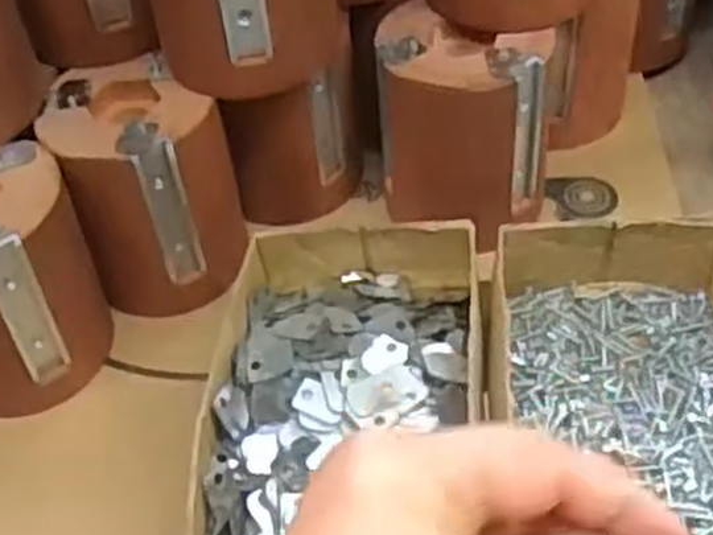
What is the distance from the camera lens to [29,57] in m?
0.420

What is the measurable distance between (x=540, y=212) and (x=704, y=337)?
10.8cm

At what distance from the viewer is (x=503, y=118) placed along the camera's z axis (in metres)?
0.431

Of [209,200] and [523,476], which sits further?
[209,200]

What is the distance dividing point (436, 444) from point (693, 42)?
0.449 meters

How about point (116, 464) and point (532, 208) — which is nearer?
point (116, 464)

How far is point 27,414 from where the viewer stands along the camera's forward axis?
1.455ft

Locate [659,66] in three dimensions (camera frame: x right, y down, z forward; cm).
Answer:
(17.3, -11.5, 57.5)

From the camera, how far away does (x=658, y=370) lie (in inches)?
16.77

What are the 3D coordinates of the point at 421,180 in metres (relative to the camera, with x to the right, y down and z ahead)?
(0.030, -0.041, 0.464)

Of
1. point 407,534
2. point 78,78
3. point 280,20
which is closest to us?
point 407,534

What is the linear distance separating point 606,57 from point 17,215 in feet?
0.979

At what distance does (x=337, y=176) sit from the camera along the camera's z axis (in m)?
0.506

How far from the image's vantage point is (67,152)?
16.09 inches

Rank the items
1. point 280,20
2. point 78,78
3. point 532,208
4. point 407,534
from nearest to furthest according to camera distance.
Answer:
point 407,534
point 280,20
point 78,78
point 532,208

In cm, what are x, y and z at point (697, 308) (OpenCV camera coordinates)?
(14.6, 1.7, 44.0)

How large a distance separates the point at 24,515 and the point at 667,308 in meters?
0.286

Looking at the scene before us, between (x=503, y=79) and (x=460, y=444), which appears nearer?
(x=460, y=444)

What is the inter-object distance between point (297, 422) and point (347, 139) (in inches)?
6.56

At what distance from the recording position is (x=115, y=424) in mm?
433

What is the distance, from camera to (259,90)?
0.425m

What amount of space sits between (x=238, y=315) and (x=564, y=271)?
0.144 meters

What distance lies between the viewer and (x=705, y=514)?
1.158ft
